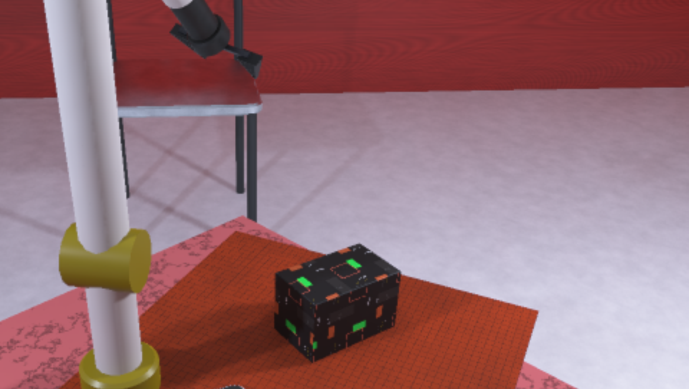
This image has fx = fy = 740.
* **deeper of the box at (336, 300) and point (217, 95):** point (217, 95)
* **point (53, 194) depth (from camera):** 2.4m
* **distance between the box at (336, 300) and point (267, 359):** 0.1m
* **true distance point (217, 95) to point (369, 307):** 1.3m
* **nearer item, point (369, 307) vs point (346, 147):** point (369, 307)
